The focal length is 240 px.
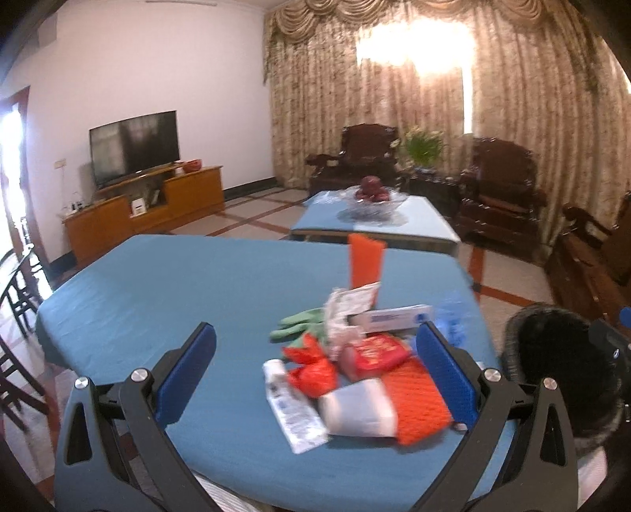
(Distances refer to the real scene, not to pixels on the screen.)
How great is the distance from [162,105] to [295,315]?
313.3 centimetres

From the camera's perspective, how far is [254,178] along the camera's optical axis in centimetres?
367.6

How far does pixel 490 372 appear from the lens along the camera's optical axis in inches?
2.57

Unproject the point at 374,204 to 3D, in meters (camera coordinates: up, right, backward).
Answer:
(0.178, 0.188, -0.778)

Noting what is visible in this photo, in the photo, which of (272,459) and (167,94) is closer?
(272,459)

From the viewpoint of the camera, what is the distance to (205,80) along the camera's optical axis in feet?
7.778

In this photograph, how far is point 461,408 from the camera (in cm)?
6.5

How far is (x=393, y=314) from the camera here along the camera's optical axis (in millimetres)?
329

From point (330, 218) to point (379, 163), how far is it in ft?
6.176

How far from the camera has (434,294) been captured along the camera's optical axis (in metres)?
0.443

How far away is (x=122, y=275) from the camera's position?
0.540 metres

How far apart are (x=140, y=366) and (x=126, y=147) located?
2.700 metres

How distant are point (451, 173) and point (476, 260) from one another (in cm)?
127.8

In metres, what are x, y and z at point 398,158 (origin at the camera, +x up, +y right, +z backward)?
(1.191, 0.961, -2.590)

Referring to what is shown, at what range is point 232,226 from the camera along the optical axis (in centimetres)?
234.6

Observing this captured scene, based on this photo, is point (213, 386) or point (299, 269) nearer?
point (213, 386)

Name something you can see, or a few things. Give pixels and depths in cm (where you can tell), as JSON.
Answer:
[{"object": "blue-clothed table", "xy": [165, 299], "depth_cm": 45.4}, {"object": "red packet", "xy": [374, 353], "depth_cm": 28.8}, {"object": "orange foam net sleeve", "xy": [418, 397]}]

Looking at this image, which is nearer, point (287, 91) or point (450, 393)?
point (450, 393)
